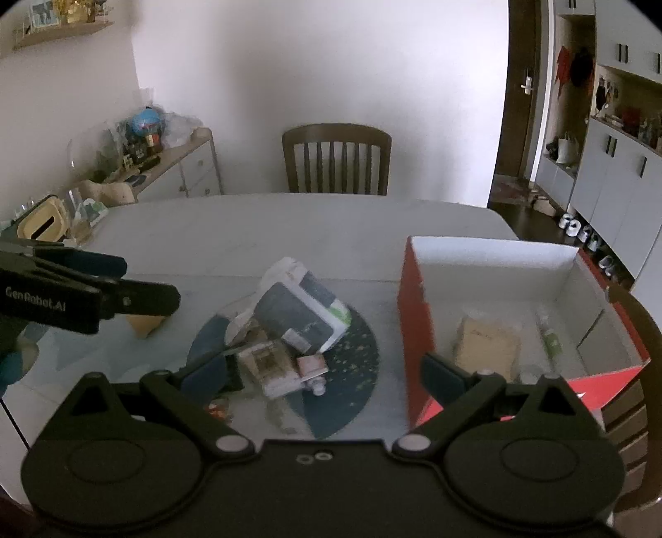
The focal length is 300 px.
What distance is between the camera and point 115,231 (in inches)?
25.55

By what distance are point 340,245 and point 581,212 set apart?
240.6 cm

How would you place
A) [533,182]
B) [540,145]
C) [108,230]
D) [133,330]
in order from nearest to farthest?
[133,330] < [108,230] < [540,145] < [533,182]

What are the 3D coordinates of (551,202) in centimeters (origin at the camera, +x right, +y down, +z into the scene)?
(204.5, -72.1, 214.5)

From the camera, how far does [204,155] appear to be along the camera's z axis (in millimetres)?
1170

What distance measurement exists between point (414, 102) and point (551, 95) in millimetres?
2116

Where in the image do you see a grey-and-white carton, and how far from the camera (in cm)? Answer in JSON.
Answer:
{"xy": [299, 316], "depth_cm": 36.0}

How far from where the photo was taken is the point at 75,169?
28.37 inches

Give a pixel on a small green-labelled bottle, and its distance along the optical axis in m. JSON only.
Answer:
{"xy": [550, 337], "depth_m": 0.333}

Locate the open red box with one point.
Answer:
(413, 323)

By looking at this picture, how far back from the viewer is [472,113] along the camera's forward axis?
3.414ft

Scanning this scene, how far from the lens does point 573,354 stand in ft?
1.057

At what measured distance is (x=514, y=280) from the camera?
0.385 metres

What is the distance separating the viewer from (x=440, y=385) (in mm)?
103

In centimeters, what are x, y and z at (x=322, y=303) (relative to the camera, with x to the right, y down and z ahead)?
(-0.1, 2.5, 35.8)

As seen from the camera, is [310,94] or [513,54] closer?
[310,94]

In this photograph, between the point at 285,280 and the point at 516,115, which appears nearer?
the point at 285,280

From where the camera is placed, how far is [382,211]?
622mm

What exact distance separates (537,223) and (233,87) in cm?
233.9

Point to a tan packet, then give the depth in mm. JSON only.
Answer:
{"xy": [488, 343], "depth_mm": 302}

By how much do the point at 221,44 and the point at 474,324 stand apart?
1.338m

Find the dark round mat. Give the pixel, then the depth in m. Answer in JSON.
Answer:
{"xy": [355, 372], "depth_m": 0.347}
